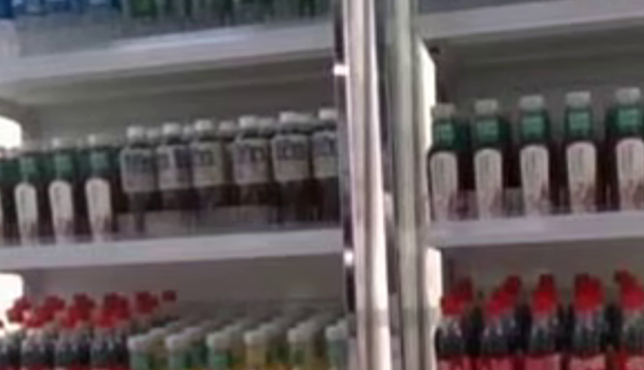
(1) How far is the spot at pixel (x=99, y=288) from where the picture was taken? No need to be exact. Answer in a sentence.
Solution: Relative to the camera, the spot at pixel (x=99, y=288) sits at a depth of 168 cm.
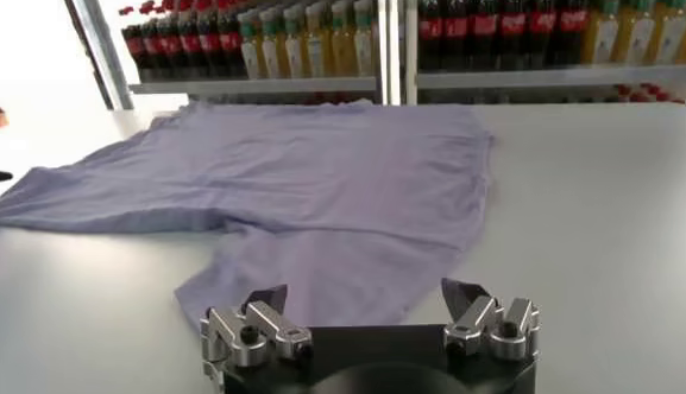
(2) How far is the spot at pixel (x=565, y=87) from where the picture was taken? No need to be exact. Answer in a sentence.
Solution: Relative to the camera, the spot at pixel (x=565, y=87) sits at a depth of 119 cm.
